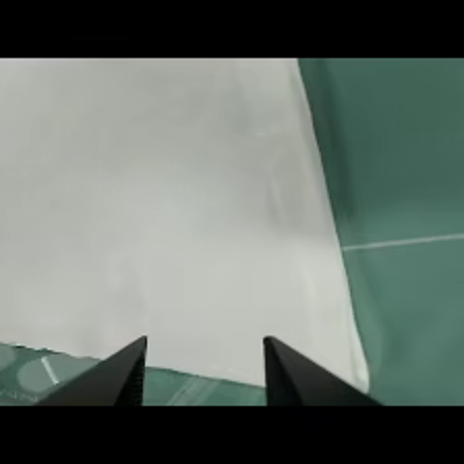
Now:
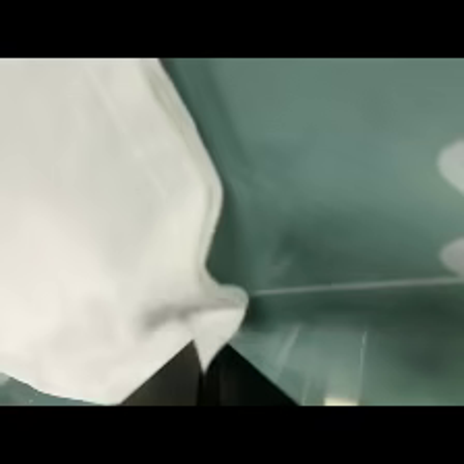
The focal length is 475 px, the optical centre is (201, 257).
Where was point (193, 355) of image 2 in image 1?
moved
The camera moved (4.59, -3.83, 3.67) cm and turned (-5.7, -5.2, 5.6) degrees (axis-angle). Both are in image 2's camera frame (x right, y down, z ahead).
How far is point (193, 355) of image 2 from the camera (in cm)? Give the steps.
Match in image 1: it moved, so can't triangulate
Depth by eye ≈ 17.1 cm
